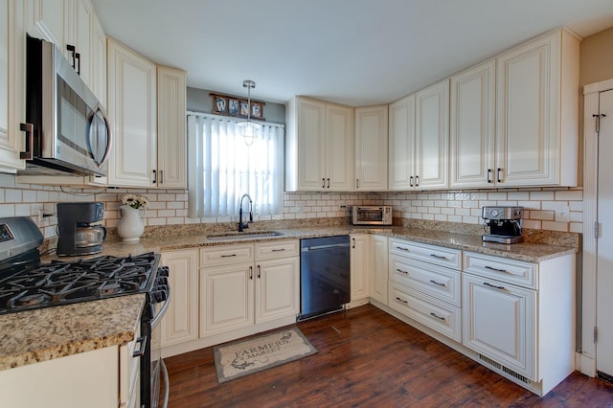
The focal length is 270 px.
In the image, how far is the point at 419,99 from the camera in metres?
2.85

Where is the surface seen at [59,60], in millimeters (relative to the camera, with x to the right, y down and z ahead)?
(-893, -518, 970)

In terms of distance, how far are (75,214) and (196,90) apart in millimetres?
1667

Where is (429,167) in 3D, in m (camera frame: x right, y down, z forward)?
(1.26, -0.38, 2.75)

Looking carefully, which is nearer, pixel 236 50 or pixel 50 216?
pixel 50 216

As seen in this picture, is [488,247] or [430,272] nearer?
[488,247]

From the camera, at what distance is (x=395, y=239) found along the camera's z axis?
2807 millimetres

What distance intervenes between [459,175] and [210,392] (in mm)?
2635

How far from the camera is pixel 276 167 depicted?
320 centimetres

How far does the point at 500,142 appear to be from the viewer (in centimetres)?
214

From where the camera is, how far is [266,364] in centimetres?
207

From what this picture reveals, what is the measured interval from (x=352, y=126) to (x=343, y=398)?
9.13ft

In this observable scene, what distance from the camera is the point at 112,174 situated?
1.93 meters

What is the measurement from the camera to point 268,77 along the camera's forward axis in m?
2.54

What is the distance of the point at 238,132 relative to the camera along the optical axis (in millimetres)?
2961

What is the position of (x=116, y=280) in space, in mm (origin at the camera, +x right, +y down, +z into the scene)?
(-855, 342, 1205)

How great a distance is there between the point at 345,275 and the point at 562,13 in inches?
104

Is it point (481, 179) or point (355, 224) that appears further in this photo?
point (355, 224)

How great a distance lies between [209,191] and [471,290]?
256 centimetres

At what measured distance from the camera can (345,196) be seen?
3.68 metres

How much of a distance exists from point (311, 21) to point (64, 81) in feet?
4.60

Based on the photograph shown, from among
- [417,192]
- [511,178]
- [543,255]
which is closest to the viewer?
[543,255]

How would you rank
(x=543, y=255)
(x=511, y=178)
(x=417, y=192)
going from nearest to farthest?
(x=543, y=255)
(x=511, y=178)
(x=417, y=192)
